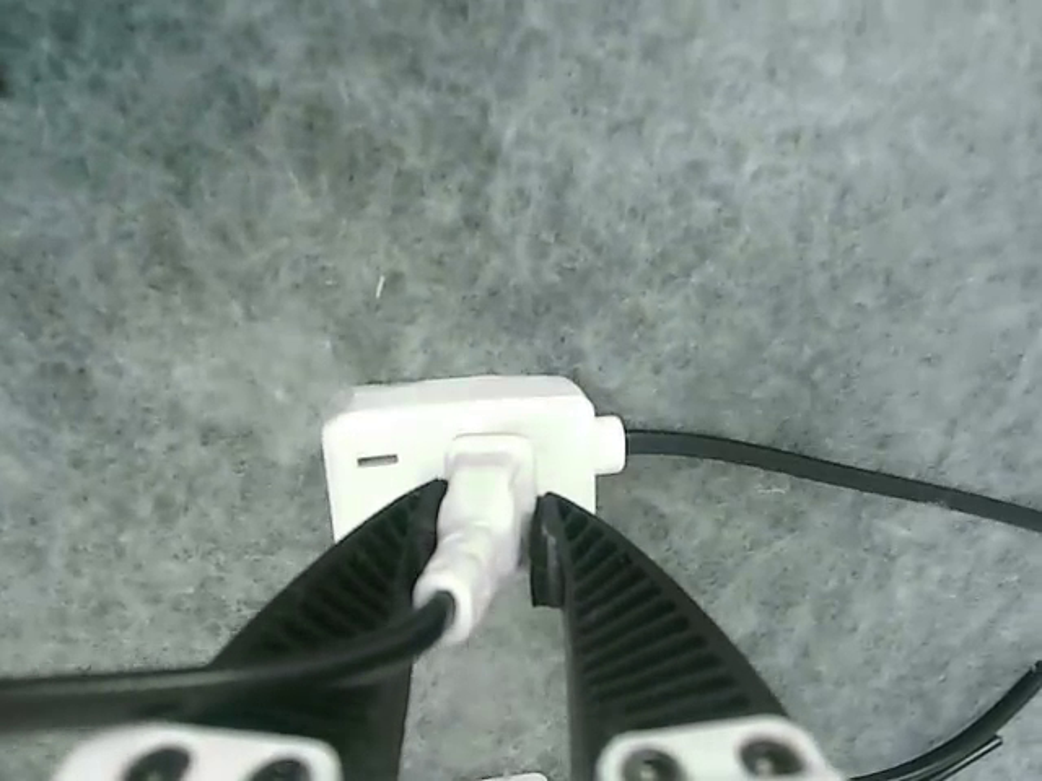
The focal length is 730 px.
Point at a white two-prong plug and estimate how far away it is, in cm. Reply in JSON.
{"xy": [482, 527], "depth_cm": 10.8}
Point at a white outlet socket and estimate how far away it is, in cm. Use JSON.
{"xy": [455, 435], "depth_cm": 12.7}
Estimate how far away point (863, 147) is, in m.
0.136
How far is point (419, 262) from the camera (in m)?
0.133
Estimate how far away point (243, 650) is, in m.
0.085
